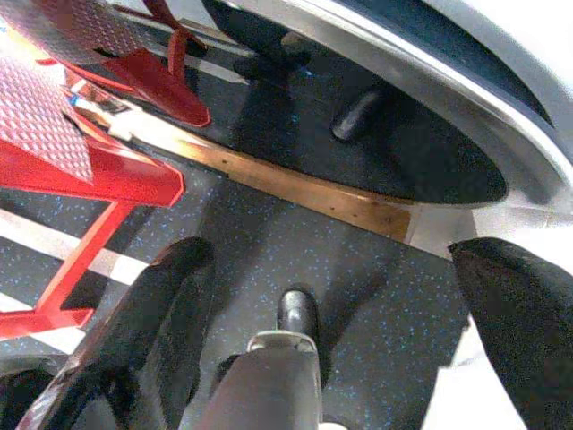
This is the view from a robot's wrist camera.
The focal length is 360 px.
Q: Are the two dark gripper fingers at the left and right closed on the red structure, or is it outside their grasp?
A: The red structure is outside their grasp.
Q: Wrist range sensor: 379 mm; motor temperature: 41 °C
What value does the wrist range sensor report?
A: 379 mm
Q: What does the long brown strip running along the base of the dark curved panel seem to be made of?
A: It seems to be made of wood.
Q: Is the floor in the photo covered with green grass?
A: No, it isn't.
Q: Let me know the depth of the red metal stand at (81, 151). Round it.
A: 36 centimeters.
